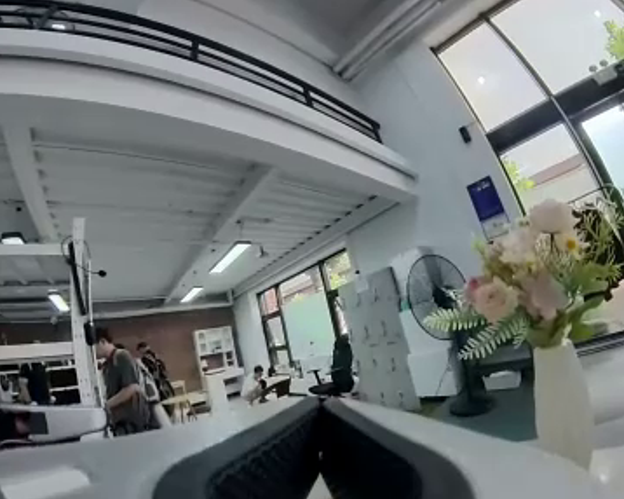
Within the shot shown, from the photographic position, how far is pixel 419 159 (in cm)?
332.3

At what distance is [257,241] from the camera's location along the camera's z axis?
4339mm

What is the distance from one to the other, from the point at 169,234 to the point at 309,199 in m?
1.917

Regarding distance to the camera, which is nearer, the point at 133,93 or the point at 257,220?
the point at 133,93

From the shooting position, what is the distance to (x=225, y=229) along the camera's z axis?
320.6cm

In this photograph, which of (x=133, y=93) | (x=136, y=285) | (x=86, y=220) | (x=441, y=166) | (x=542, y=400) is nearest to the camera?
(x=542, y=400)

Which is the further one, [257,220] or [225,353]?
[225,353]

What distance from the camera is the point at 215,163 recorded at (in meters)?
2.333

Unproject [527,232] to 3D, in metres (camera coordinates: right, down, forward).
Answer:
(0.226, -0.021, 0.230)

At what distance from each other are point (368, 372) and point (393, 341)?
0.624 meters

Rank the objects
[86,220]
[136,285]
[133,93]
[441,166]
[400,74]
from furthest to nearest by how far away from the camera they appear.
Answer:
[136,285]
[400,74]
[441,166]
[86,220]
[133,93]

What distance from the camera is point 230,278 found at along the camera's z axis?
5.655 metres

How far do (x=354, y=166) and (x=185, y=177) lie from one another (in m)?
1.626

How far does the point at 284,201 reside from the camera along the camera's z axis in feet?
10.853

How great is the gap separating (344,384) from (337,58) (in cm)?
506.1

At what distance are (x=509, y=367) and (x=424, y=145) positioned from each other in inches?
112.75

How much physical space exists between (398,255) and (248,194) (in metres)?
2.102

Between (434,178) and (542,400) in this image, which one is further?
(434,178)

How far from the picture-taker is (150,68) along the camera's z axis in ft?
4.317

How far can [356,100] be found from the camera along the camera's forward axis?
4017 millimetres

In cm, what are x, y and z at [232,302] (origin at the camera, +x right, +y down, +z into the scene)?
(-196.7, 129.6, 631.0)

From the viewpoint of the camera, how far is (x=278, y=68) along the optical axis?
2606 mm

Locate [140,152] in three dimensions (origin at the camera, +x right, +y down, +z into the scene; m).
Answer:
(-1.408, -0.810, 1.929)
